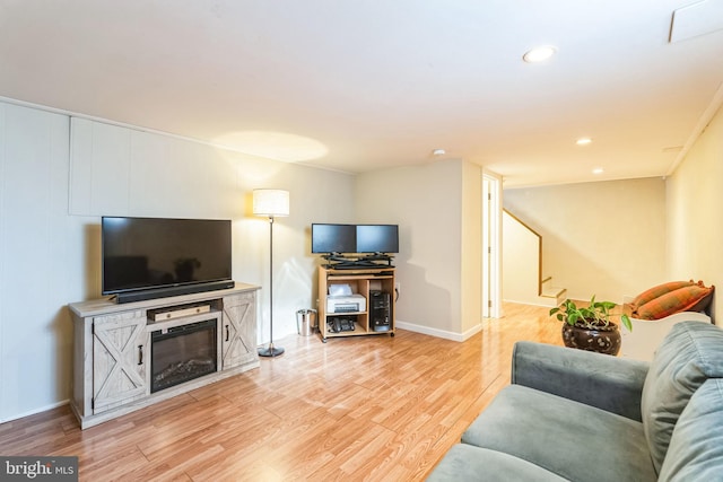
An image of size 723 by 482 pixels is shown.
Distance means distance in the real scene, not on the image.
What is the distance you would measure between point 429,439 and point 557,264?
17.6 feet

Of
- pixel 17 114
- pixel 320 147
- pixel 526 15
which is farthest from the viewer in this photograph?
pixel 320 147

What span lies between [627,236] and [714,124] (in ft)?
12.6

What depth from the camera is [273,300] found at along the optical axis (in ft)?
12.4

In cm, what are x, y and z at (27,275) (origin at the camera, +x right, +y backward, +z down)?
(-233, -224, 24)

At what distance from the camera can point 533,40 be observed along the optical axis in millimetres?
1458

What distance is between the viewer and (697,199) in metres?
2.88

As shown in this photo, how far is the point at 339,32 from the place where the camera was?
1414 mm

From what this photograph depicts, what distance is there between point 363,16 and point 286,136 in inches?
68.0

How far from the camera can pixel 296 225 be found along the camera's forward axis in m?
4.06

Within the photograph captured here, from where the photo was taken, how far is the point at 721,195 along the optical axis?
7.07 ft

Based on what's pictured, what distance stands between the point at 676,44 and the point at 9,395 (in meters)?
4.36

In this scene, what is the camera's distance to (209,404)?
7.91ft

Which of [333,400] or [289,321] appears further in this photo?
[289,321]

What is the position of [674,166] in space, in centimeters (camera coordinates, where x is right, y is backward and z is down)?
(404, -414, -96)

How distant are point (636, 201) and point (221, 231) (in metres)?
6.40

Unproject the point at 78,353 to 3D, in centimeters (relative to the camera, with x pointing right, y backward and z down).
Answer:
(-194, -221, 78)

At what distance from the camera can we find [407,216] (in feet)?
14.0

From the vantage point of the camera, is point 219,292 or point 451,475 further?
point 219,292

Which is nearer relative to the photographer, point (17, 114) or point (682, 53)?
point (682, 53)

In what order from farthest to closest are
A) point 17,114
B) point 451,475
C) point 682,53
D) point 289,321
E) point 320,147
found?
point 289,321 → point 320,147 → point 17,114 → point 682,53 → point 451,475

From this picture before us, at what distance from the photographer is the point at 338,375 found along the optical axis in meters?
2.89

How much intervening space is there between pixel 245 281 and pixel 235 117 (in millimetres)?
1748
